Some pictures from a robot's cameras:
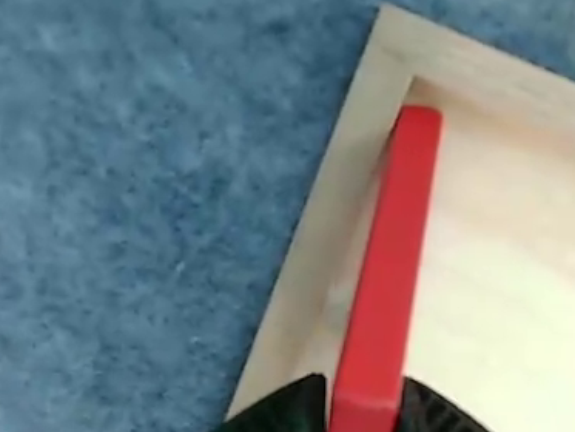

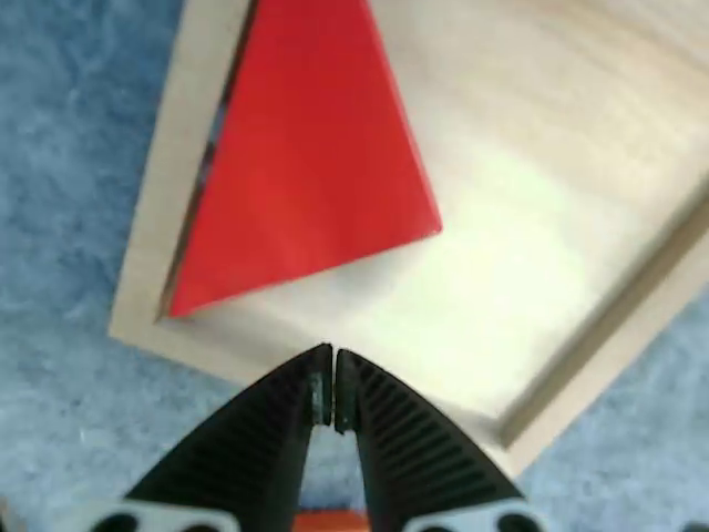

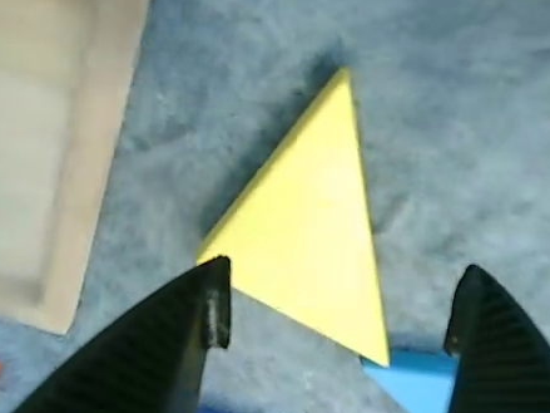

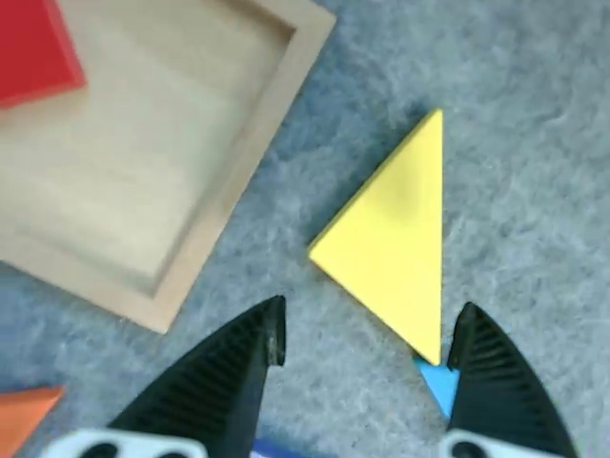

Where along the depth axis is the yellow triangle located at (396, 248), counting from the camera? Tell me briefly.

I'd estimate 15.6 cm.

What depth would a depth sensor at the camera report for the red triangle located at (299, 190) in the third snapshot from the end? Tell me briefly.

10.6 cm, roughly.

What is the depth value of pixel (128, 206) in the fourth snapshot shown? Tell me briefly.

I'd say 14.7 cm.

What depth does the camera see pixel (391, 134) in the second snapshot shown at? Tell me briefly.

Roughly 10.0 cm.

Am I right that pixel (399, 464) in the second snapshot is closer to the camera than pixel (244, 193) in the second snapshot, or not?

Yes

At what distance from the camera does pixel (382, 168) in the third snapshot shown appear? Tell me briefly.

Approximately 14.3 cm.

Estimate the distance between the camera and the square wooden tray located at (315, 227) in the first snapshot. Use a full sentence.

The square wooden tray located at (315, 227) in the first snapshot sits about 13.8 cm away.

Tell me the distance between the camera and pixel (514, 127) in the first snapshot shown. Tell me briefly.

Roughly 13.4 cm.

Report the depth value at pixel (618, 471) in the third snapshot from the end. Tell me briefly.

Estimated at 15.8 cm.

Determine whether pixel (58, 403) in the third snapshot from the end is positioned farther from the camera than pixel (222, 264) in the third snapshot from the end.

Yes

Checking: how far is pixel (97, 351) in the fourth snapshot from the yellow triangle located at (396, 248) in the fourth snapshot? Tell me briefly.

Straight line: 11.4 cm.

